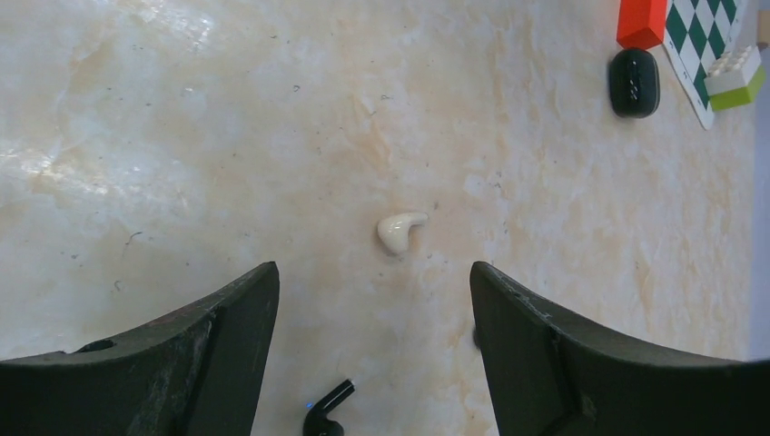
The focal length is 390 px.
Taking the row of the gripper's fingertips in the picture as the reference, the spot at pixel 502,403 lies below it.
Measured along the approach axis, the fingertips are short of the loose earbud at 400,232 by 4 centimeters.
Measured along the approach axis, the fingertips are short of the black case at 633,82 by 19 centimeters.
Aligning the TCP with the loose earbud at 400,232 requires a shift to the right.
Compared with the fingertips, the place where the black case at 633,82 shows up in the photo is higher.
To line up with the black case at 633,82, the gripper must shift right.
